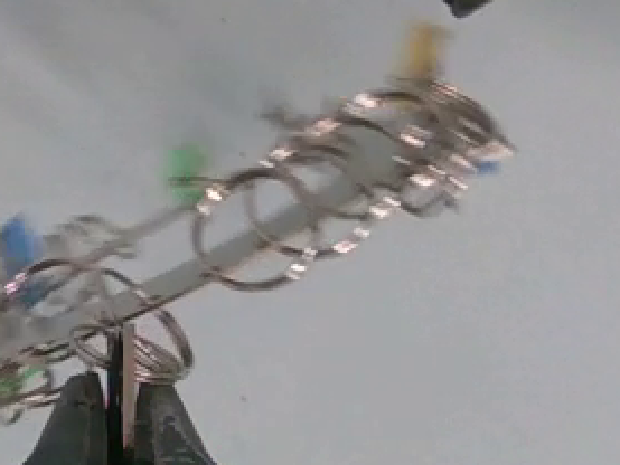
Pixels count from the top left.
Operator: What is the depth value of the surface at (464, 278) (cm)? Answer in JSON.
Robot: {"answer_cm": 44.3}
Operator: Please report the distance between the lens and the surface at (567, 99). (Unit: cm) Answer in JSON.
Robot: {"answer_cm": 43.5}
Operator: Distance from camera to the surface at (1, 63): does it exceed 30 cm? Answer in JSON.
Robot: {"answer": true}
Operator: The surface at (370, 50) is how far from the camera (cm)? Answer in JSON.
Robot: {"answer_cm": 43.8}
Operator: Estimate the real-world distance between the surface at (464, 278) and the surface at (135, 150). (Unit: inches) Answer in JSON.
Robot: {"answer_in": 6.3}
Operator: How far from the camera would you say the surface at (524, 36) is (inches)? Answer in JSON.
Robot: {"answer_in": 17.1}
